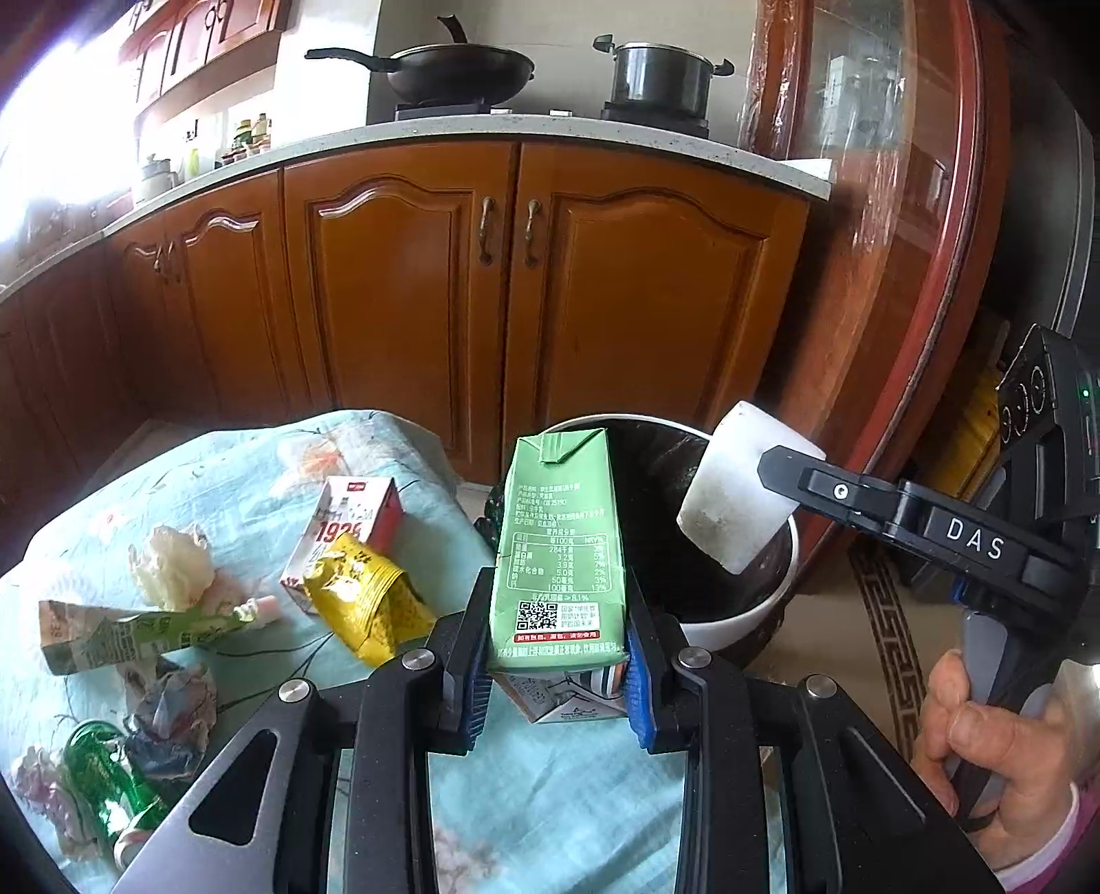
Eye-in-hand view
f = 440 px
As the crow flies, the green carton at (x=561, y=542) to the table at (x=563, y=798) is 124mm.
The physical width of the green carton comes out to 34mm.
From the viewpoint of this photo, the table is 145mm away.
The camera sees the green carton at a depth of 121mm.
